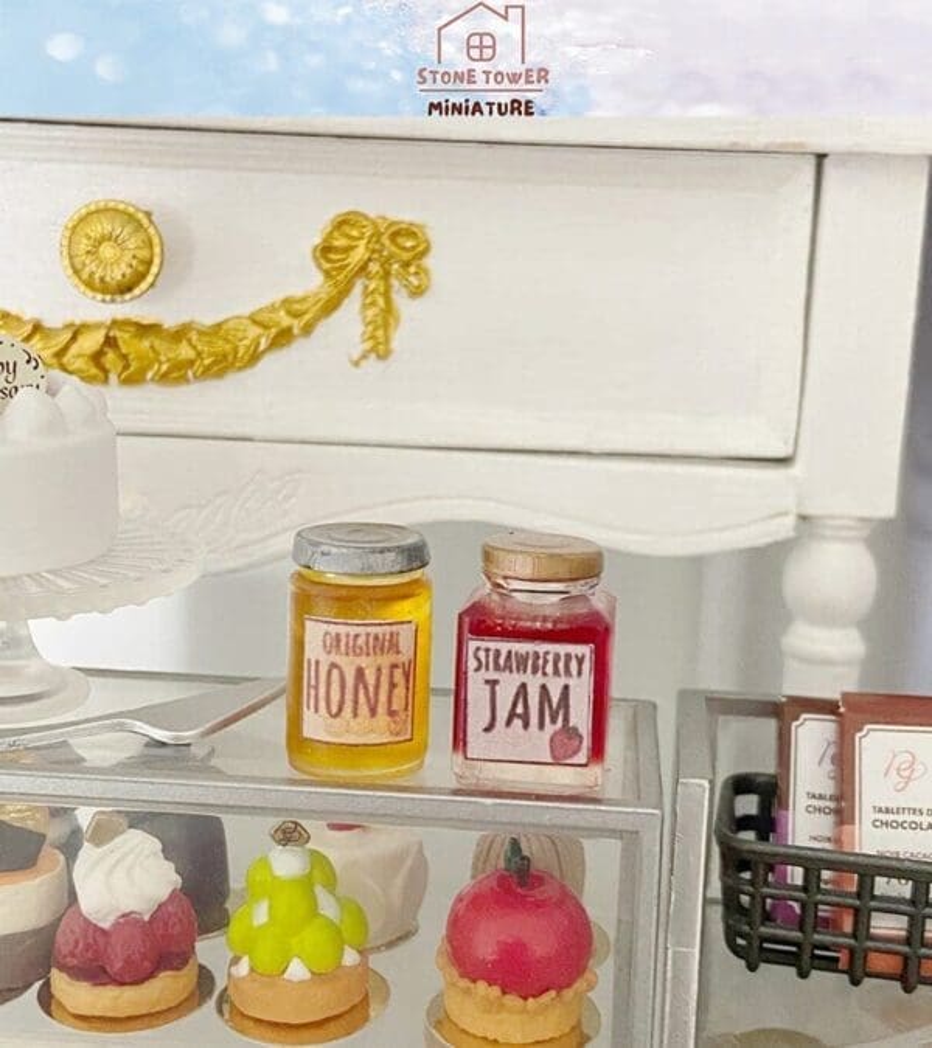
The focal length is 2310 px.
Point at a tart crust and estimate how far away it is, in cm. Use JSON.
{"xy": [126, 994], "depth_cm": 20.1}
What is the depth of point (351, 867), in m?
0.206
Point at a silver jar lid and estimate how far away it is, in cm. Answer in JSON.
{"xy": [361, 548], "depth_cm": 19.4}
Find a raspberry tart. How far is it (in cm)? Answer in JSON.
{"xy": [125, 932], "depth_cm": 20.2}
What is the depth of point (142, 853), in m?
0.204
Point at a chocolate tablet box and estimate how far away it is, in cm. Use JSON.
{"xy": [806, 784], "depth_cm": 20.9}
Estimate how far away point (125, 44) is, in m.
0.200
